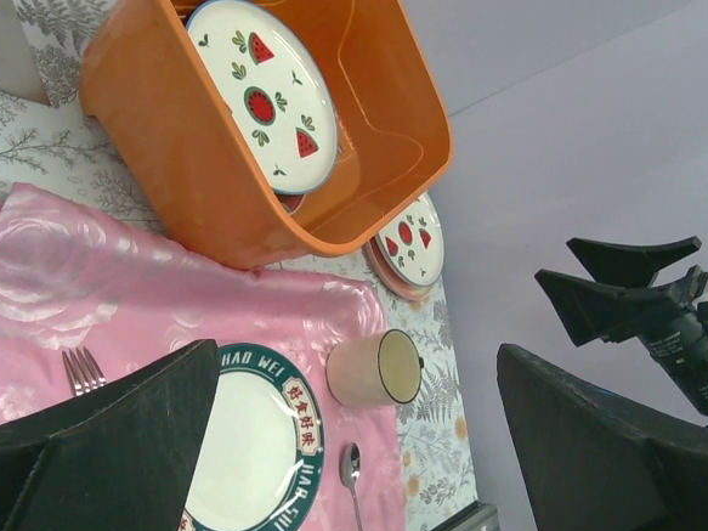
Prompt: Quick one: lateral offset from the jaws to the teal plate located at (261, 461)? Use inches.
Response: 3.9 inches to the left

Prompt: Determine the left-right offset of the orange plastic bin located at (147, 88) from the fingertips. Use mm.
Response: 157 millimetres to the left

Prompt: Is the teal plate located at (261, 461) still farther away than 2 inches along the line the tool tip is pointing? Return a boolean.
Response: true

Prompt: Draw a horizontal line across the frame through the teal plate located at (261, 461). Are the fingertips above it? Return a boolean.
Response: true

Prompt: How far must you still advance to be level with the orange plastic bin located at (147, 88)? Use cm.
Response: 25.6 centimetres

